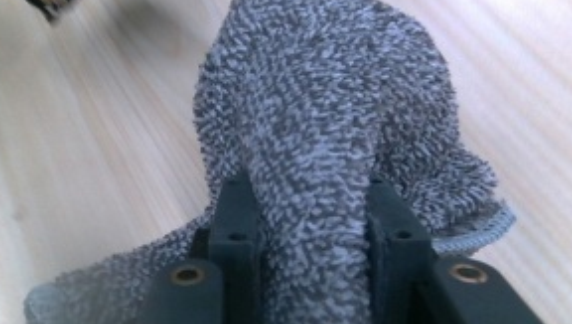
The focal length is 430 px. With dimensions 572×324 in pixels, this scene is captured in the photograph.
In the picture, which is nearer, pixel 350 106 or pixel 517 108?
pixel 350 106

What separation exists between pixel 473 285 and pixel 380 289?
1.5 centimetres

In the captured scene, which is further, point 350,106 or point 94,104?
point 94,104

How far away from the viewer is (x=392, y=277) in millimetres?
75

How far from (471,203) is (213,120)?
0.07 meters

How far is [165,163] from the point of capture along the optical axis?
17.3 cm

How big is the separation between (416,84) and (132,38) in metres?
0.14

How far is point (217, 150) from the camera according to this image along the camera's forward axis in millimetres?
125

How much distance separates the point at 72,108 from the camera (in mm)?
187

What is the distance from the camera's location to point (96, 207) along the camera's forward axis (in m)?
0.17

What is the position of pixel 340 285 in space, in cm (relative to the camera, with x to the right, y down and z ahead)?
(1.0, 2.2, 7.6)

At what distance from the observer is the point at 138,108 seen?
0.609 feet

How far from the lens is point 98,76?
19.5 cm

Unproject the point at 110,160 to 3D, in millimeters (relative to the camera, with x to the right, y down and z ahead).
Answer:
(-73, -1, 175)

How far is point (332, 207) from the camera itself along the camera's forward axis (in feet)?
0.27

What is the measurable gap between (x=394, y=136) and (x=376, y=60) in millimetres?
25

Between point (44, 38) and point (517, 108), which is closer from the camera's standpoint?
point (517, 108)
